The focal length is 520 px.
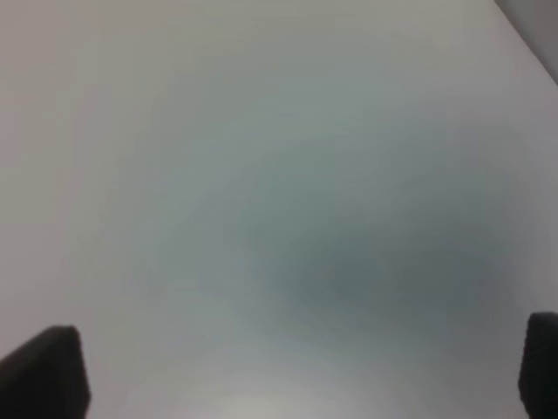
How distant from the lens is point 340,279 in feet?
1.143

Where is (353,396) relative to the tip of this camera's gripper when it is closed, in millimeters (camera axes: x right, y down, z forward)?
(43, 84, 210)

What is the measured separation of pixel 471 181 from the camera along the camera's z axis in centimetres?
35.4

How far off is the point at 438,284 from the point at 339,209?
8.0cm

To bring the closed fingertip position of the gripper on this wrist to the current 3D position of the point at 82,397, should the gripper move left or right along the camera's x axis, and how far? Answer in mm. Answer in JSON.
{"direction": "left", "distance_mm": 48}

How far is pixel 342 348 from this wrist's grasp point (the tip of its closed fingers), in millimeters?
228

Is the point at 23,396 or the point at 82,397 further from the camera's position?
the point at 82,397

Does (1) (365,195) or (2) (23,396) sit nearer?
(2) (23,396)

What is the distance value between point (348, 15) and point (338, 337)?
9.24 inches

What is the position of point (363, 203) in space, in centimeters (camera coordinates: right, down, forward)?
(5.9, -0.6, 35.9)

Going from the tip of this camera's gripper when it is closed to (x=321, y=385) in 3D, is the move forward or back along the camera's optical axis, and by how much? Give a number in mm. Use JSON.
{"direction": "forward", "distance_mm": 214}

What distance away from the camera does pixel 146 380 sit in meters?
0.347

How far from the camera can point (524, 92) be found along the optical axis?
0.364m

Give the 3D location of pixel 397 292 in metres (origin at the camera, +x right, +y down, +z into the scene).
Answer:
(0.078, 0.052, 0.342)

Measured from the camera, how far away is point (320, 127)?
1.235ft

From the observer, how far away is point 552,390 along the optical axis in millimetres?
106

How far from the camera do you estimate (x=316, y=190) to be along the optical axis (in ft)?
1.199

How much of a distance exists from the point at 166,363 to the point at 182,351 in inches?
0.52

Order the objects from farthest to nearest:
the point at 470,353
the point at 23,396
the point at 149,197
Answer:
1. the point at 149,197
2. the point at 470,353
3. the point at 23,396

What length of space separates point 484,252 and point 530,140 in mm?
83

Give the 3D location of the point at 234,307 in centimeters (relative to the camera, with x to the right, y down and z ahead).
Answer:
(-2.9, 6.3, 35.2)

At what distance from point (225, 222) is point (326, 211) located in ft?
0.233

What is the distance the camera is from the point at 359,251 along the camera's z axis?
1.153 feet

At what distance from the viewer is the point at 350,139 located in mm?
372

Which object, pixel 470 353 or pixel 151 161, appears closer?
pixel 470 353

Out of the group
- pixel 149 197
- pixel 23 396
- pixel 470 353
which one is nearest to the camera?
pixel 23 396

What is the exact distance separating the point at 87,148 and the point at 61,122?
31 mm
